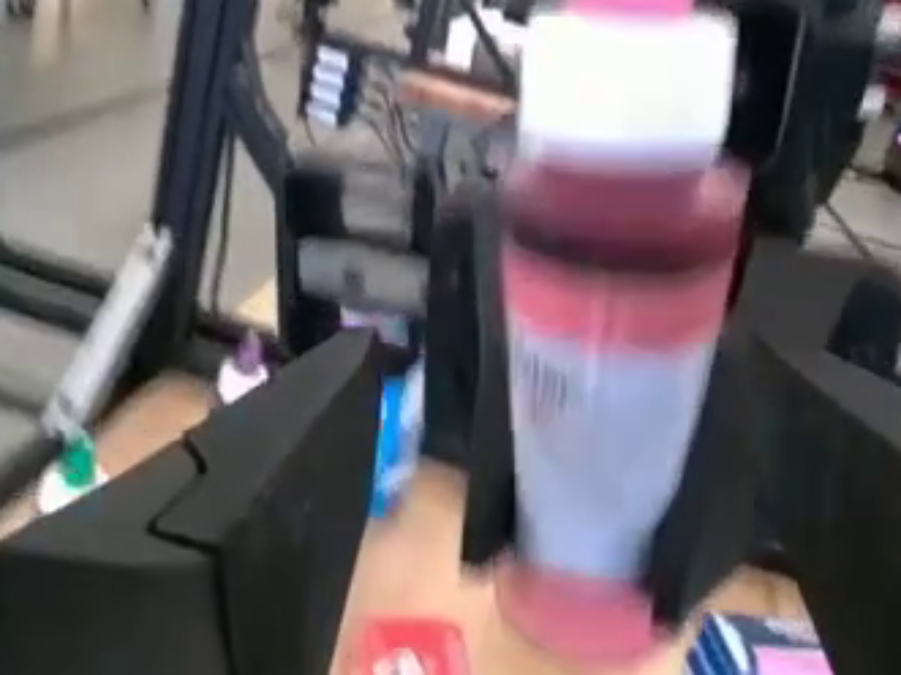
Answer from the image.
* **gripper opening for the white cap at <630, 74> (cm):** 1.8
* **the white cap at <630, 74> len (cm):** 2.8
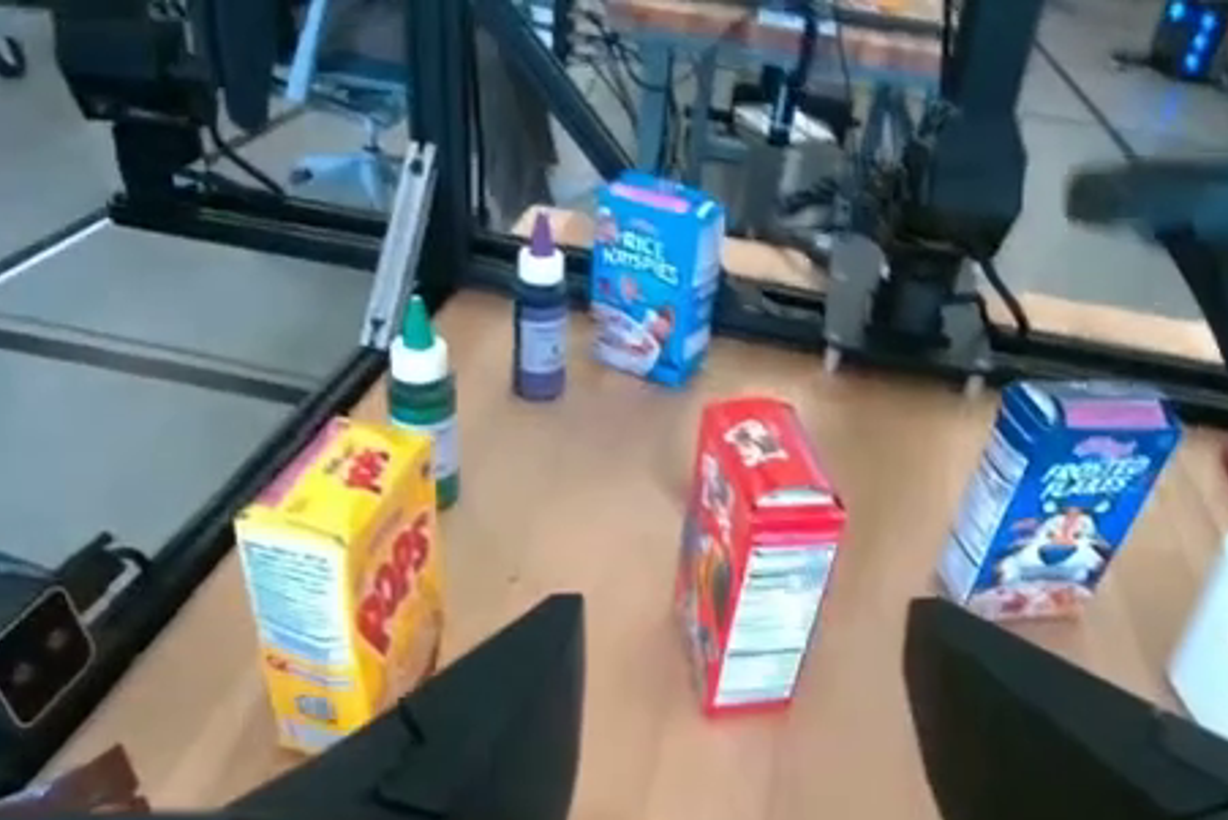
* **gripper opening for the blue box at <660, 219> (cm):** 8.3
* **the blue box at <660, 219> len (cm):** 13.0
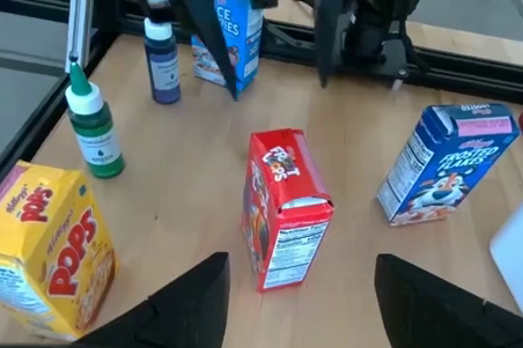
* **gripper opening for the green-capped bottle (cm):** 3.3
